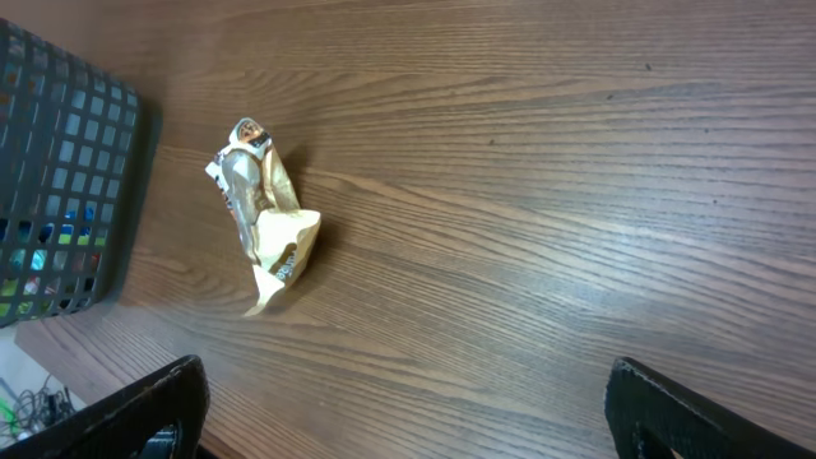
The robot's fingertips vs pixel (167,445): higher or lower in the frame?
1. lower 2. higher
2. higher
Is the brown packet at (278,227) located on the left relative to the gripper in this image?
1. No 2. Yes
2. Yes
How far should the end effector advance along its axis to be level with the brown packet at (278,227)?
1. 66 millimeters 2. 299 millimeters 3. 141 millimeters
2. 299 millimeters
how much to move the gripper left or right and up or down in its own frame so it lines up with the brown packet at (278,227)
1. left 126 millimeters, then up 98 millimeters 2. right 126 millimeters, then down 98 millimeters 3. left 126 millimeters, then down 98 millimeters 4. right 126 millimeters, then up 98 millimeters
3. left 126 millimeters, then down 98 millimeters
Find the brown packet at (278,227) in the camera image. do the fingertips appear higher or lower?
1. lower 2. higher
1. lower
